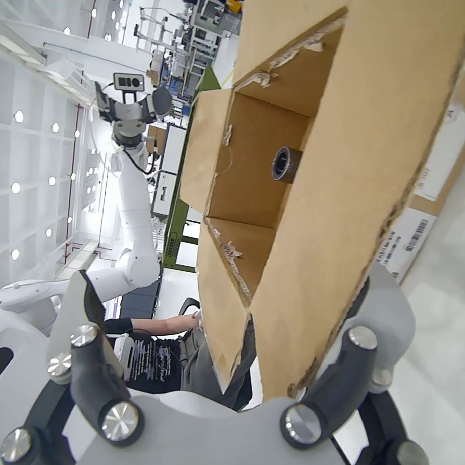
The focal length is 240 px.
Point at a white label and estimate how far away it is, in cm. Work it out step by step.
Location: (450, 139)
Opposite edges: (425, 198), (463, 108)
Size in pixels = √((463 - 425)² + (198 - 108)²) = 98 px
Real size ≈ 7.6 cm
Depth = focal length × real size / size in pixels = 240 × 7.6 / 98 = 18.6 cm
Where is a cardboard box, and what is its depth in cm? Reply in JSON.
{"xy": [363, 165], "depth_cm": 11.7}
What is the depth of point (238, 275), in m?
0.277
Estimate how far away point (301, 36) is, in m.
0.184
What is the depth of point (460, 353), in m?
0.183
